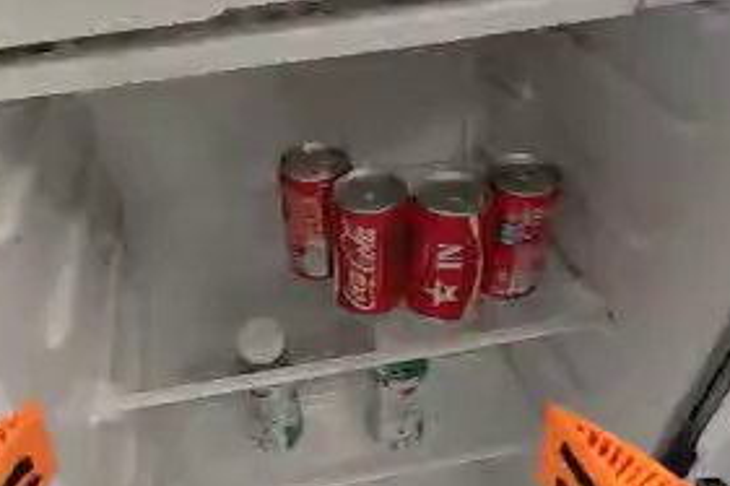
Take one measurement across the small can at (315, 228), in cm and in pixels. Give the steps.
True size ≈ 10.9 cm
Endpoints: (315, 144), (315, 279)
Size in pixels = 279 − 144 = 135 px
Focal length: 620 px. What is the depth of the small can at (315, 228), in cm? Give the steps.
Distance from the camera = focal length × true size / size in pixels = 620 × 10.9 / 135 = 50.1 cm
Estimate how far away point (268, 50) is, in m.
0.306
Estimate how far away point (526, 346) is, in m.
0.624
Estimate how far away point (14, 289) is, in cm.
34.3
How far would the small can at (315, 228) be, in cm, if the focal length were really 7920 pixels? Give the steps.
Distance from the camera = focal length × true size / size in pixels = 7920 × 10.9 / 135 = 639.5 cm
